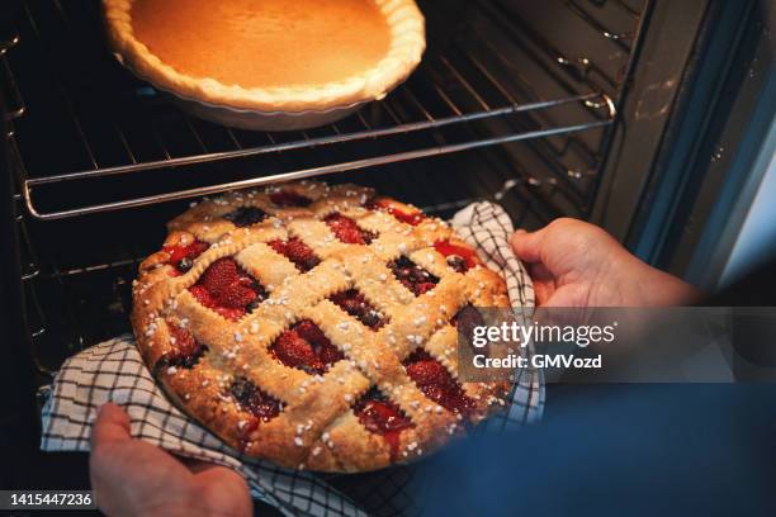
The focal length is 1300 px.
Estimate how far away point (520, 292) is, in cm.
104.1
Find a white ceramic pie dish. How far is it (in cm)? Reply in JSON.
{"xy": [247, 113], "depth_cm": 98.8}
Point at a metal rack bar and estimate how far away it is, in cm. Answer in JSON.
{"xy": [311, 170], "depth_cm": 99.9}
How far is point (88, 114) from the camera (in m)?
1.186
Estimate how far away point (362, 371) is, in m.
0.936
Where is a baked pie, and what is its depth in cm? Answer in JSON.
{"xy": [315, 326], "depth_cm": 95.8}
